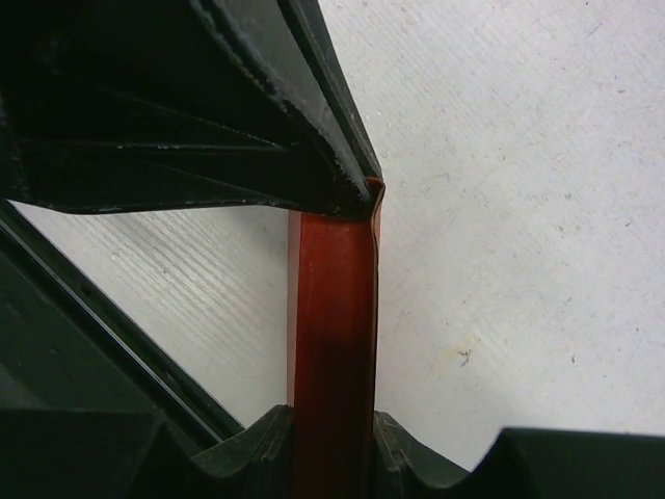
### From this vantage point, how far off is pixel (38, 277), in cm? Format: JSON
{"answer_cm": 18.5}

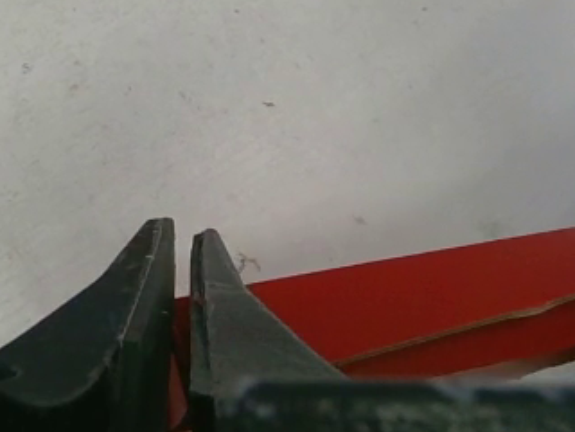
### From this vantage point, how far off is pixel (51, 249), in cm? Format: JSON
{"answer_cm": 22.1}

